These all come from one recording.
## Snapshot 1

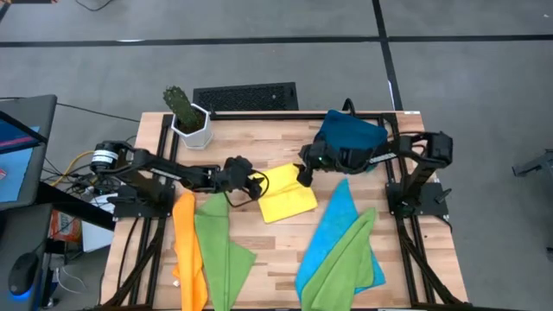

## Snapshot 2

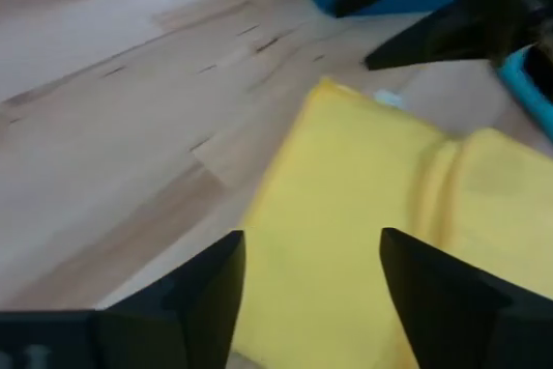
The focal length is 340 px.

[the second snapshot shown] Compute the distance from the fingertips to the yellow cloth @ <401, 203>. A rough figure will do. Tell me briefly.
Roughly 12 cm.
